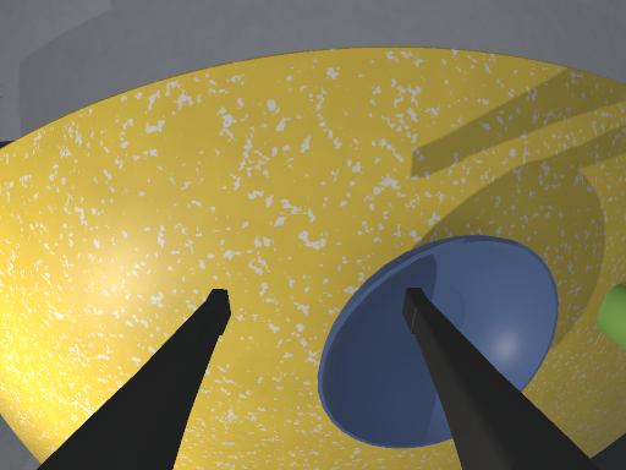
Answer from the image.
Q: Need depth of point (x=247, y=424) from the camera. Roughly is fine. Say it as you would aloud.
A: two hundred eighty-three millimetres
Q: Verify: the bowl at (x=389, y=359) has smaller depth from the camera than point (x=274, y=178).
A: no
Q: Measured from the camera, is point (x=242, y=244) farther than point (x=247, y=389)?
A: no
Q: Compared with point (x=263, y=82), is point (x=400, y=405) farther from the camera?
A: yes
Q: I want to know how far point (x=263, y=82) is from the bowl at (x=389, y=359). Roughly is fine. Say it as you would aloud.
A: two hundred forty-eight millimetres
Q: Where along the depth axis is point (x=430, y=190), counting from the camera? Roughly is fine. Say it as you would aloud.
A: two hundred eighteen millimetres
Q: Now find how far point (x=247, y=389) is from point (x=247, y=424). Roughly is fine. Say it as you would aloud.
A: fifty-seven millimetres
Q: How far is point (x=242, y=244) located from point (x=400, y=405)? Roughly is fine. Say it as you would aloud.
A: two hundred millimetres
